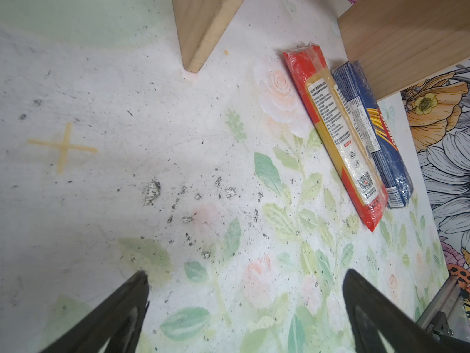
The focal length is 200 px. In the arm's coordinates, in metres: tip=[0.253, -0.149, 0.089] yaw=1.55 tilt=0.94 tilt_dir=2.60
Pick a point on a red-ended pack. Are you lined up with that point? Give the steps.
Red-ended pack: pixel (335, 131)
Where the gripper would land, going straight down: (188, 266)
Error right in the picture ≈ 0.193 m
Error up in the picture ≈ 0.155 m
Picture right, in the arm's axes = (cos(yaw), sin(yaw)) = (cos(1.55), sin(1.55)) = (0.021, 1.000)
Picture up, in the arm's axes = (-sin(yaw), cos(yaw)) = (-1.000, 0.021)
Move = error right · picture right + error up · picture up = 0.193 · (0.021, 1.000) + 0.155 · (-1.000, 0.021) = (-0.151, 0.196) m
Goal = tip + move = (0.253, -0.149) + (-0.151, 0.196) = (0.102, 0.047) m
Length of the move = √((-0.151)² + 0.196²) = 0.247 m
Lined up (within 0.02 m)? 0.247 ≥ 0.02, so no
